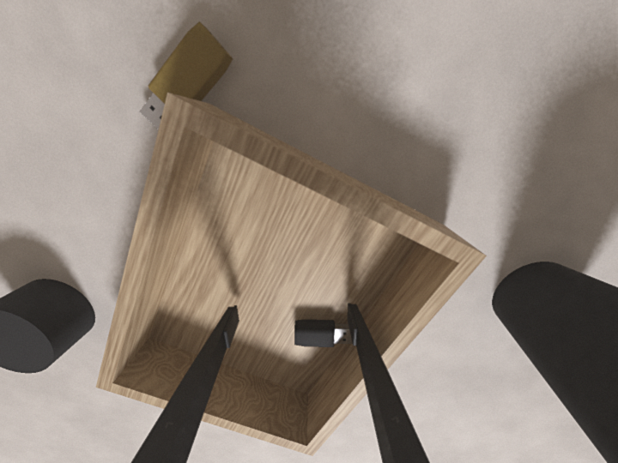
what is distance of the point at column 271, row 324 to the camera
[a] 6.3 in [b] 4.5 in [c] 2.3 in [d] 3.2 in
a
I'd like the distance from the camera to the cup at pixel column 568, row 341.
[a] 4.1 in [b] 7.6 in
a
Say which is nearer to the lens: the cap at pixel column 41, row 324 or the point at column 213, row 435.
[a] the point at column 213, row 435 [b] the cap at pixel column 41, row 324
b
Pick the farther one: the point at column 427, row 367 or the tray at pixel column 273, row 274.
[a] the point at column 427, row 367 [b] the tray at pixel column 273, row 274
a
I'd like to know the distance between the tray at pixel column 273, row 274 and the point at column 271, row 324.
[a] 1.5 in [b] 2.8 in [c] 5.5 in
a
